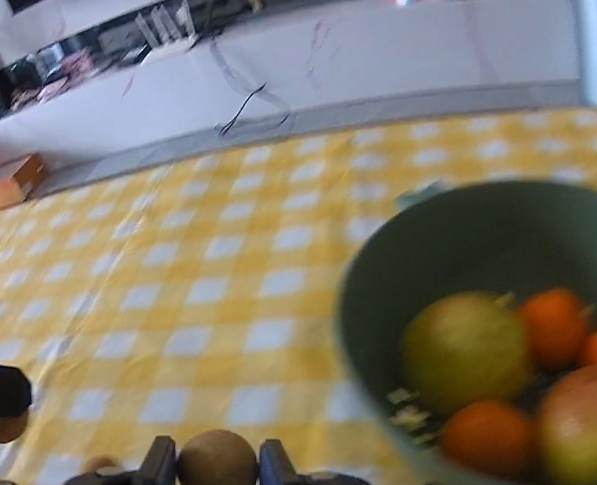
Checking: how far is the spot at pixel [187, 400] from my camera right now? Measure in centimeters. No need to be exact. It's roughly 32 centimeters from the lens.
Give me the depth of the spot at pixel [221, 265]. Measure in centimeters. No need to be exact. The depth is 43 centimeters.
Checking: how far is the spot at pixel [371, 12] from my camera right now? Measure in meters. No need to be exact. Roughly 1.56 meters from the viewpoint.
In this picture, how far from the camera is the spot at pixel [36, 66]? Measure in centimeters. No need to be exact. That's 207 centimeters.
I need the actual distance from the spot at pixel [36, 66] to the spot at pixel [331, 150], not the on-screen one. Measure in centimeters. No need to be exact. roughly 206 centimeters
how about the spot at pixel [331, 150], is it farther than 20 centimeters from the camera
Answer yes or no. yes
